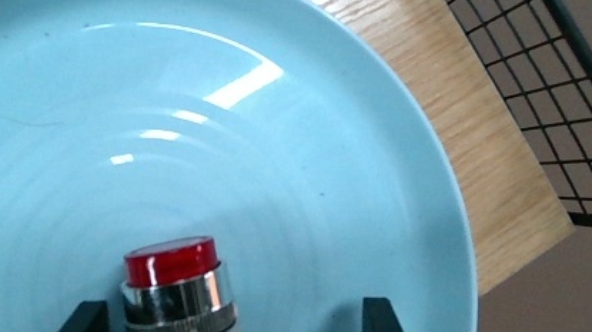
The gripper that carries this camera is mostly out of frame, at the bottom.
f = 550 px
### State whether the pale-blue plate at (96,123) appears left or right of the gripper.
left

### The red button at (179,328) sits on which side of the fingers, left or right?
left

